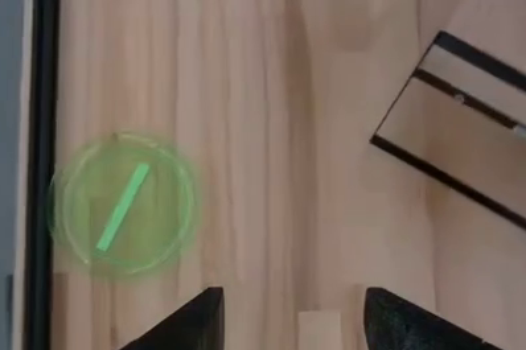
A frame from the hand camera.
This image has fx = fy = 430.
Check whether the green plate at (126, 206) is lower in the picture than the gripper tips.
no
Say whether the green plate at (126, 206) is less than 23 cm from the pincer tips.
no
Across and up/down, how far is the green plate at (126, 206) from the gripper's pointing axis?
left 15.2 cm, down 6.5 cm
